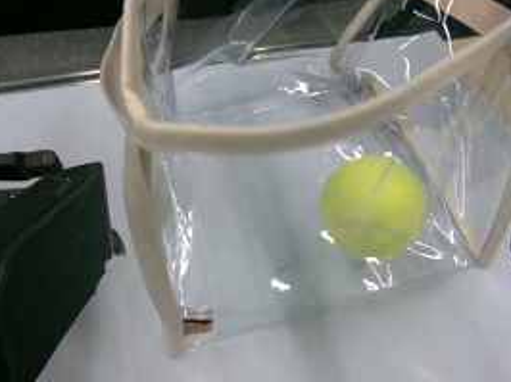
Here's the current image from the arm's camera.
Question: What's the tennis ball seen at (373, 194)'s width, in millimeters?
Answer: 86 mm or so.

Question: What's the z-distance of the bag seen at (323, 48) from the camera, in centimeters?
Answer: Maybe 42.9 cm.

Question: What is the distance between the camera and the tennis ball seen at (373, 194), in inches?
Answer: Approximately 13.9 in.

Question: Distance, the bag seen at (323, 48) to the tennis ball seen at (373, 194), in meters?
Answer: About 0.165 m.

